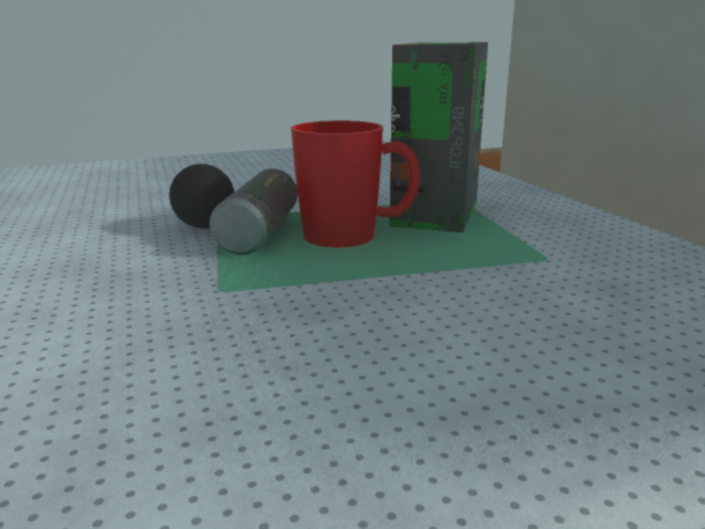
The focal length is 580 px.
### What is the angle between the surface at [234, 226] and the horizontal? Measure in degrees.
About 90°

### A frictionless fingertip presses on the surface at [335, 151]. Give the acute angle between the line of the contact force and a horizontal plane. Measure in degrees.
About 2°

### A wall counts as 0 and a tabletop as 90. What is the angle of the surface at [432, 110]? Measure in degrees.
About 0°

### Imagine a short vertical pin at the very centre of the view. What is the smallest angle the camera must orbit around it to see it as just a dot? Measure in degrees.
About 68°

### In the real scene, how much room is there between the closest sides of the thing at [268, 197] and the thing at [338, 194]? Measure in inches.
About 0.7 inches

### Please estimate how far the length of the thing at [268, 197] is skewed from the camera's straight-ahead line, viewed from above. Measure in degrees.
About 8°

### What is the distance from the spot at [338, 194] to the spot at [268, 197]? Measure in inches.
About 2.8 inches

